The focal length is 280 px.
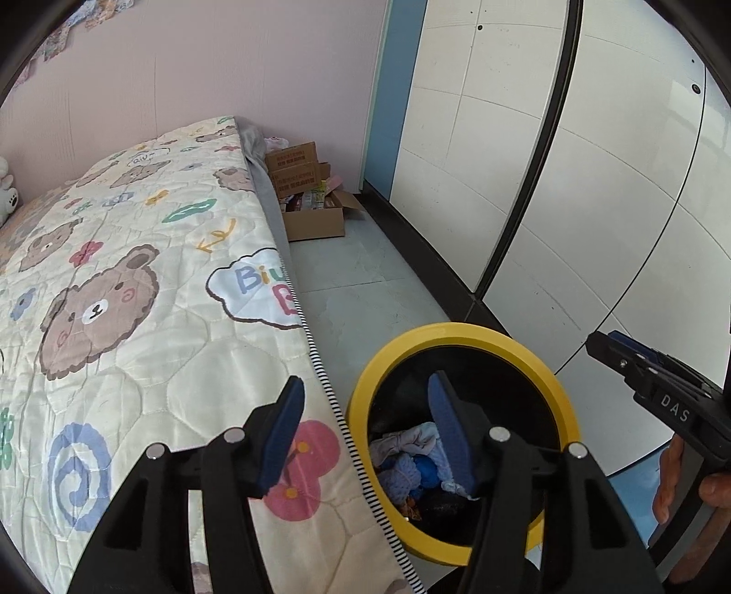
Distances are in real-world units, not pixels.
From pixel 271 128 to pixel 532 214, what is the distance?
4.408 feet

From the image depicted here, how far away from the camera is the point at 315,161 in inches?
48.92

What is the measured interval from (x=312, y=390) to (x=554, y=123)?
0.80m

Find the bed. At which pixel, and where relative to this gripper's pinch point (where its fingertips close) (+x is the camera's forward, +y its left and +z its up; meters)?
(136, 283), offset (0.133, 0.286, 0.068)

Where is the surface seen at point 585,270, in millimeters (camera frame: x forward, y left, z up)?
(528, -538, 99)

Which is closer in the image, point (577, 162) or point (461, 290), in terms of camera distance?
point (577, 162)

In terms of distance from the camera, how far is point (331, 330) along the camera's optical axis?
1.01 metres

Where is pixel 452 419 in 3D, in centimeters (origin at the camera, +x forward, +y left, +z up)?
(8.8, -3.0, -3.7)

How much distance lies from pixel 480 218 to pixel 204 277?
2.732 feet

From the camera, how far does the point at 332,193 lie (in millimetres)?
1560

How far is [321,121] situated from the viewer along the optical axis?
4.252 feet

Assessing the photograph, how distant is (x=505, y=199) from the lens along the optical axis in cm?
71.9

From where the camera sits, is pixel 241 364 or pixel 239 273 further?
pixel 239 273

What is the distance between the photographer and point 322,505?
157 mm

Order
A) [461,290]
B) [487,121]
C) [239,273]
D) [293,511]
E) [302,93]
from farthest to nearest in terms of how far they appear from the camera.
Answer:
[302,93] → [461,290] → [487,121] → [239,273] → [293,511]

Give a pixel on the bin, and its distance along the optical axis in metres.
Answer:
(462,331), 0.329 metres

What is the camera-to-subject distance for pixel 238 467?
0.06 meters

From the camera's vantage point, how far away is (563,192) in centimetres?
53.0

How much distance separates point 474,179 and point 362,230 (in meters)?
0.81
